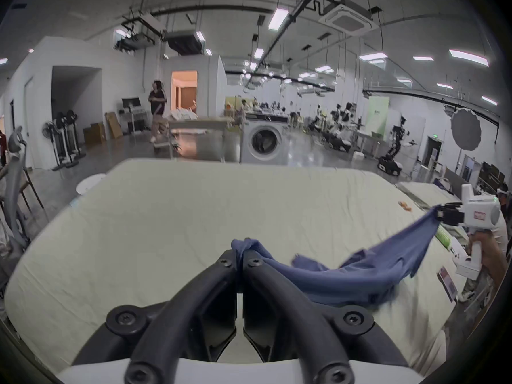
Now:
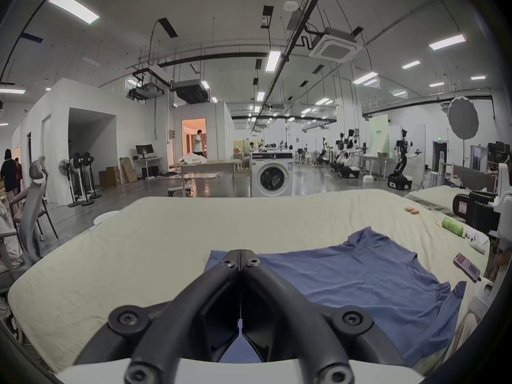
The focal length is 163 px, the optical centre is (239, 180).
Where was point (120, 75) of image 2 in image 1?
[108, 26]
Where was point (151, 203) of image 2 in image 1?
[135, 167]
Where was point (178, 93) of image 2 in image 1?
[170, 43]
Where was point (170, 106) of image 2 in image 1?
[160, 57]
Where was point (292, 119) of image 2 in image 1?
[288, 81]
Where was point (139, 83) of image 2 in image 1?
[128, 34]
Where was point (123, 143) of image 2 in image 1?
[108, 97]
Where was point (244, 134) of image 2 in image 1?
[237, 91]
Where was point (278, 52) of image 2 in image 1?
[284, 11]
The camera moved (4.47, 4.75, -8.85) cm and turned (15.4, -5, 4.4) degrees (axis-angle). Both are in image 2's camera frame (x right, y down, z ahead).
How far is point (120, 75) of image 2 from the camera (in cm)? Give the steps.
Match in image 1: (108, 26)
Lens distortion: too large to triangulate
Depth ≈ 548.3 cm
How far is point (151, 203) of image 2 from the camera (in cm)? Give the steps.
Match in image 1: (135, 167)
Lens distortion: too large to triangulate
Depth ≈ 97.0 cm
